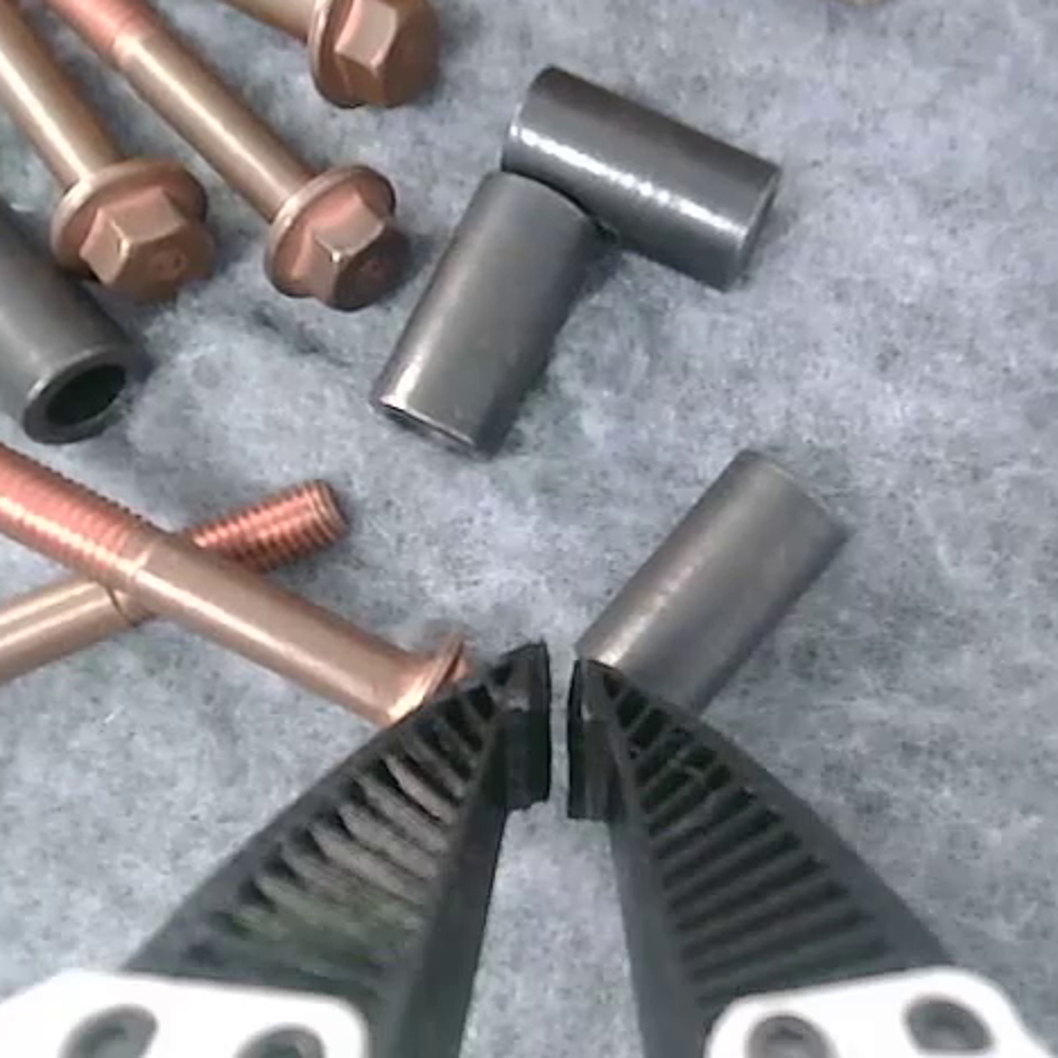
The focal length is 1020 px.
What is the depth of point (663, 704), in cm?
11.4
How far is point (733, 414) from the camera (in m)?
0.145
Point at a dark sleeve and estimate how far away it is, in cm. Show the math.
Pixel: (713, 579)
Endpoints: (661, 546), (766, 635)
Size in pixels = sqrt((766 - 661)^2 + (635 - 546)^2) = 138 px
True size: about 1.8 cm
Depth = focal length * true size / size in pixels = 1020 * 1.8 / 138 = 13.3 cm
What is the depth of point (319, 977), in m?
0.080
